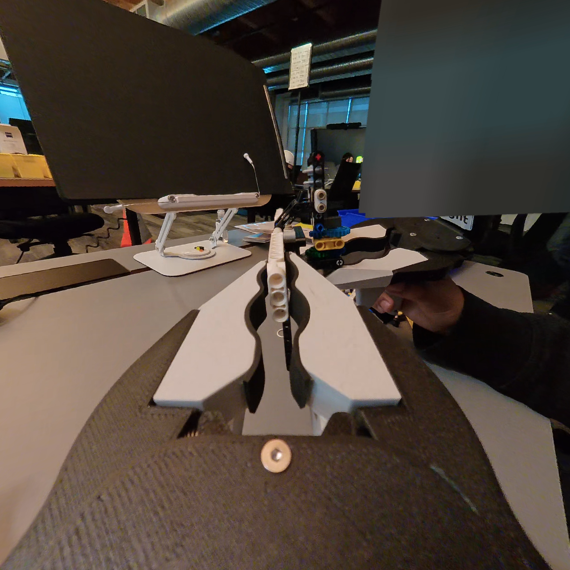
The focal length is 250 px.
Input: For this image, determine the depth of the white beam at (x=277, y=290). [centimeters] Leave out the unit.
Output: 11
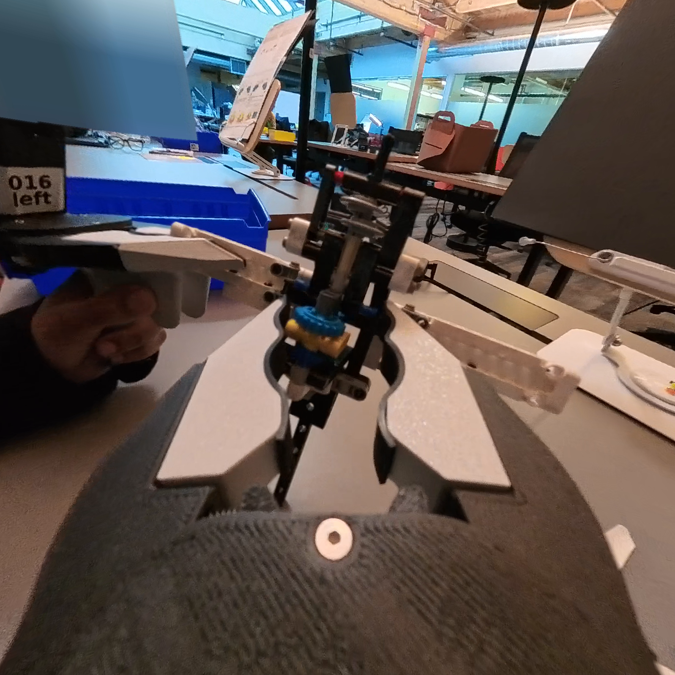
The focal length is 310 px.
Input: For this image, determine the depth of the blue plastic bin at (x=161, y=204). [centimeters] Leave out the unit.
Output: 51
